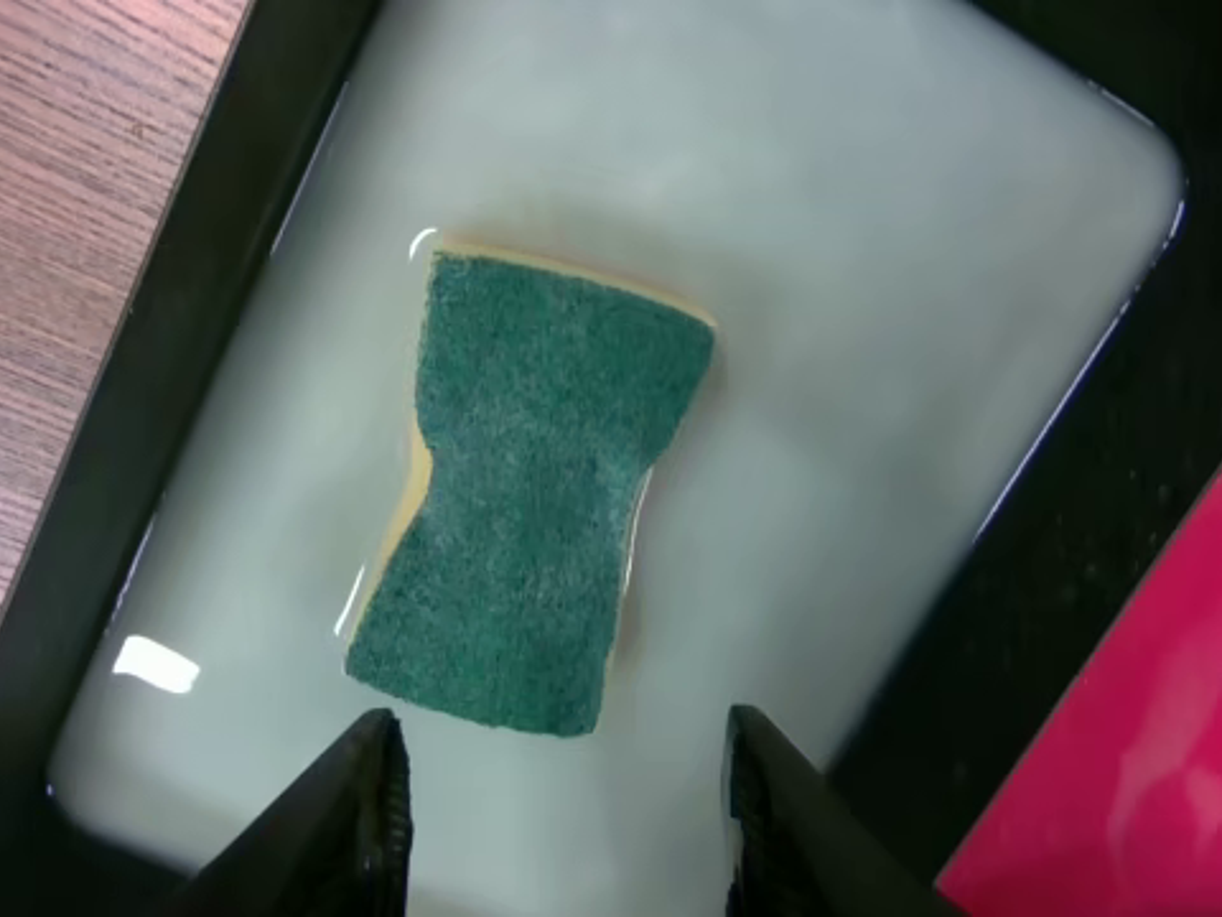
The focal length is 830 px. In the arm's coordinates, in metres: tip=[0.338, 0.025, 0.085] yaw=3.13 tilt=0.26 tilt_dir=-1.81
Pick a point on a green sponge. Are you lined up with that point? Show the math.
Green sponge: pixel (525, 497)
Spot straight below the gripper: (539, 564)
Error right in the picture ≈ -0.003 m
Error up in the picture ≈ 0.014 m
Picture right, in the arm's axes = (cos(yaw), sin(yaw)) = (cos(3.13), sin(3.13)) = (-1.000, 0.012)
Picture up, in the arm's axes = (-sin(yaw), cos(yaw)) = (-0.012, -1.000)
Move = error right × picture right + error up × picture up = -0.003 × (-1.000, 0.012) + 0.014 × (-0.012, -1.000) = (0.003, -0.014) m
New position = tip + move = (0.338, 0.025) + (0.003, -0.014) = (0.341, 0.011) m
Distance to move = √(0.003² + (-0.014)²) = 0.014 m
Lined up (within 0.02 m)? 0.014 < 0.02, so yes
